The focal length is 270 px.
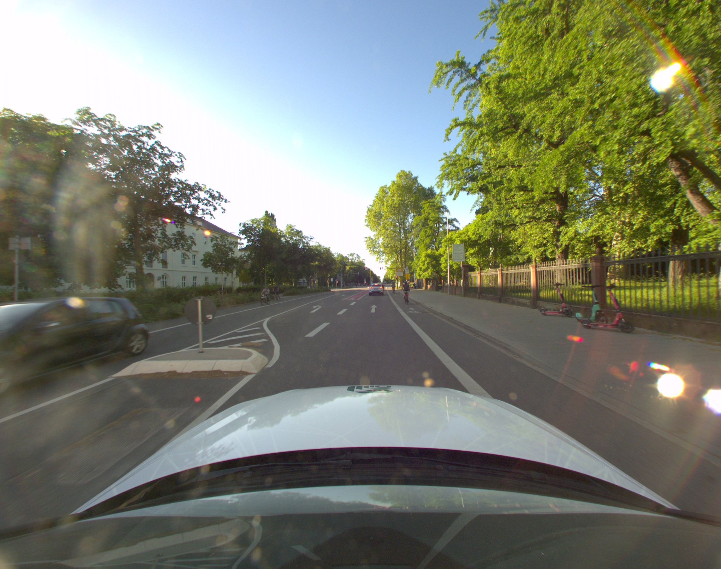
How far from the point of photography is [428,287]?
4463cm

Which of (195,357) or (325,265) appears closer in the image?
(195,357)

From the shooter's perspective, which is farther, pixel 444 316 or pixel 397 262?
pixel 397 262

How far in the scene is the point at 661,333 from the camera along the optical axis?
6401 millimetres

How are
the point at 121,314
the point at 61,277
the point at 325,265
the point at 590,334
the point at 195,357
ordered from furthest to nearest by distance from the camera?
the point at 325,265 → the point at 61,277 → the point at 590,334 → the point at 121,314 → the point at 195,357

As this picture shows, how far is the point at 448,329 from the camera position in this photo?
897 centimetres

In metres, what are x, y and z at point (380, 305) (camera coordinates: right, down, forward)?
(1.12, 1.59, 19.49)

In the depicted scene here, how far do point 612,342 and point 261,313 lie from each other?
14570 mm

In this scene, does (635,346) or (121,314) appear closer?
(635,346)

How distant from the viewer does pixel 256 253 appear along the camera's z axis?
33.0 metres

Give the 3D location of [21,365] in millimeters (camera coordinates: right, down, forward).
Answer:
(-5301, 1252, 4160)

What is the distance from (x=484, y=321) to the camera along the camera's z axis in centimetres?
979

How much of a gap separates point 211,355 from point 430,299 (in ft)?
62.1

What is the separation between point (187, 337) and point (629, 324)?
12.1 m

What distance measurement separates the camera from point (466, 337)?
765 cm

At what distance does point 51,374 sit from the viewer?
179 inches

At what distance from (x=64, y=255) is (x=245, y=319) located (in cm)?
1375

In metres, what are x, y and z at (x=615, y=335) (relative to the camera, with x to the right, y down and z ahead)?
(6.08, 1.25, 6.56)

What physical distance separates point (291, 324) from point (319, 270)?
57.0m

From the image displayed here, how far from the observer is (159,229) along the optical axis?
52.2 feet

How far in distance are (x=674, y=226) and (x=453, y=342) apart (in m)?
12.1

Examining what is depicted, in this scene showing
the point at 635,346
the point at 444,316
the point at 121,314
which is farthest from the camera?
the point at 444,316

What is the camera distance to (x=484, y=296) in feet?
61.1
